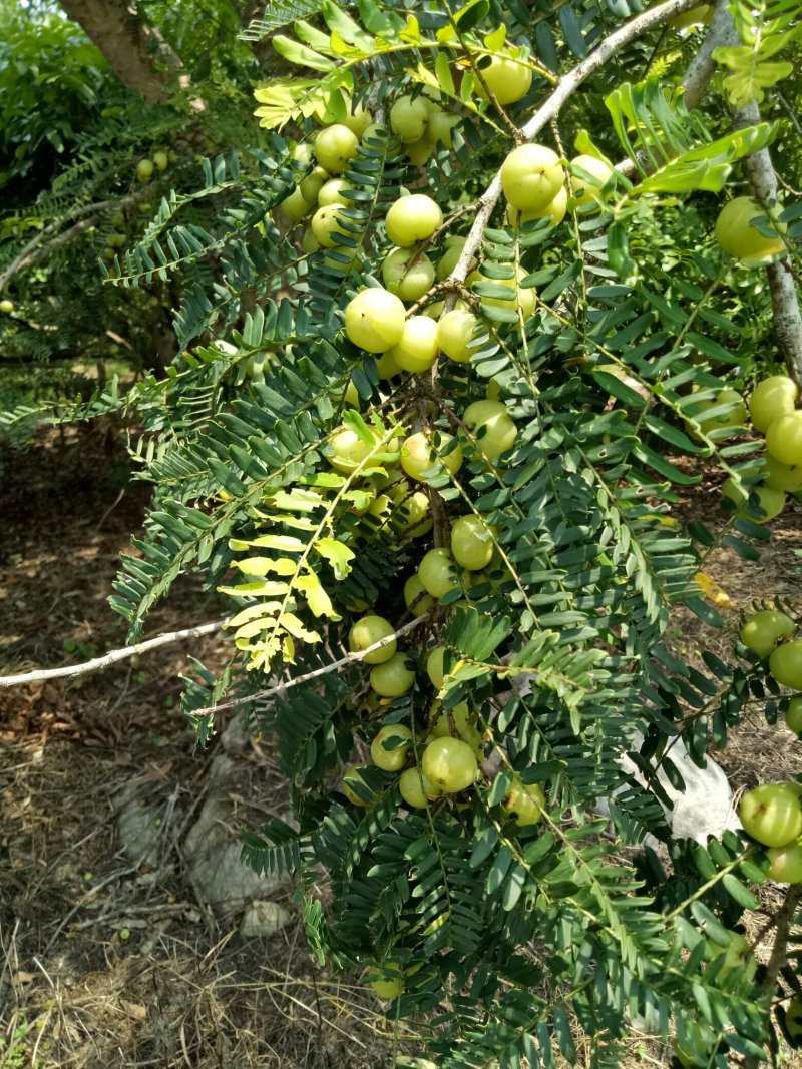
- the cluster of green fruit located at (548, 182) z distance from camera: 538 mm
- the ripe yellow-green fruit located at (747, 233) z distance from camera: 581 mm
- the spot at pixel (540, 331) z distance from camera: 546 mm
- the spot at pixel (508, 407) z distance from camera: 552 mm
